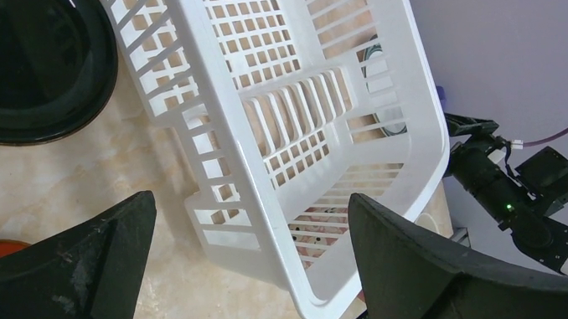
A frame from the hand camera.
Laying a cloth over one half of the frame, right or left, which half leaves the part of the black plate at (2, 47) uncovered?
right
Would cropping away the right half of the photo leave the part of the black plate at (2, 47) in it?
yes
